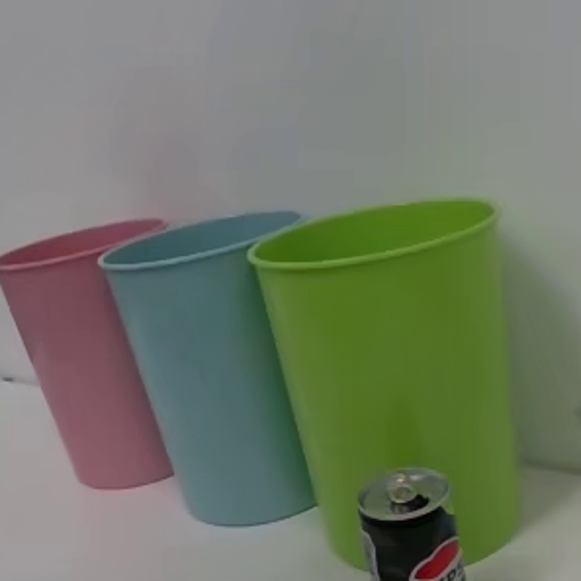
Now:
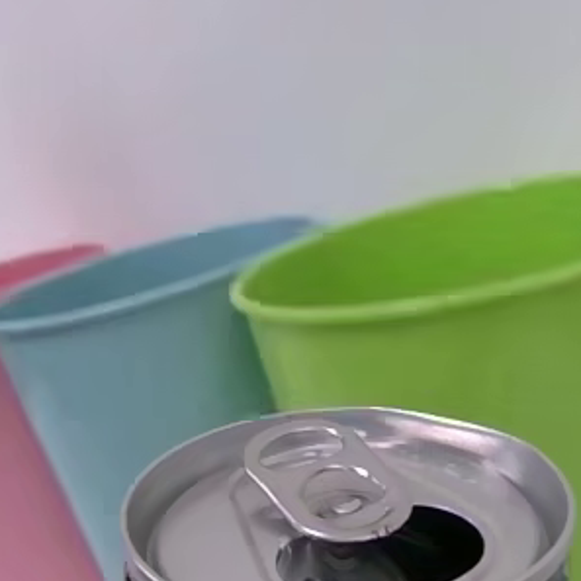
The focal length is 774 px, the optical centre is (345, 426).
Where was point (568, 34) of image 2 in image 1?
[447, 116]
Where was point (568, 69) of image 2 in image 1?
[448, 135]
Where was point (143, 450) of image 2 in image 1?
[194, 343]
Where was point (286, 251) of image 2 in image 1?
[281, 232]
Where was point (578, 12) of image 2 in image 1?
[452, 105]
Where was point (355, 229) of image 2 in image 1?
[323, 221]
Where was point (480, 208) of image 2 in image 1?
[397, 213]
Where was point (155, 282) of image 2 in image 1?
[201, 247]
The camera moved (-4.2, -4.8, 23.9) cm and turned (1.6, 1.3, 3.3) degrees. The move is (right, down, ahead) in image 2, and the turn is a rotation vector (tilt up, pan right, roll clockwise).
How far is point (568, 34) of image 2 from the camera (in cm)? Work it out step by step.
Match in image 1: (447, 116)
Lens distortion: too large to triangulate
Depth: about 30.5 cm
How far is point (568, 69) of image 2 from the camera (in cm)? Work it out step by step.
Match in image 1: (448, 135)
Lens distortion: small
Corrected for the turn = (448, 135) rotated by (-1.6, -1.3, -3.3) degrees = (413, 155)
Shift in x = 413 - 568 = -155 px
Pixels from centre = 413 - 345 = 68 px
Depth = (focal length * move right - pixels from centre * move ahead) / shift = (774 * (-4.2) - 68 * 23.9) / (-155) = (-3250.8 - 1625.2) / (-155) = -4876 / (-155) = 31.5 cm
